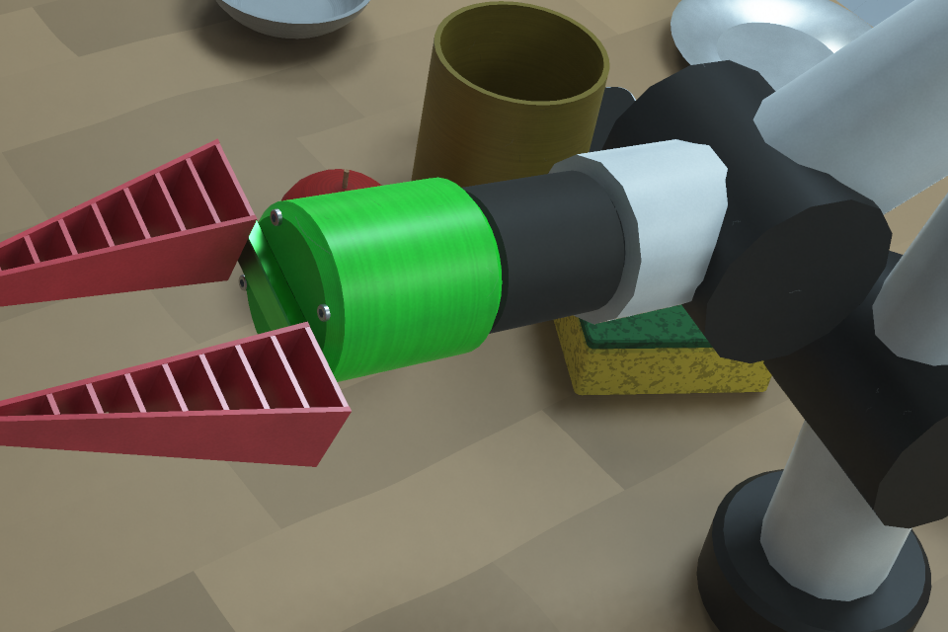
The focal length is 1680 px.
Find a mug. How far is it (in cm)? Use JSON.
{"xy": [514, 67], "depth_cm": 88.6}
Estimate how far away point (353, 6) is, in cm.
100.5
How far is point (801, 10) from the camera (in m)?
1.08
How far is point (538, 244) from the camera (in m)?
0.52
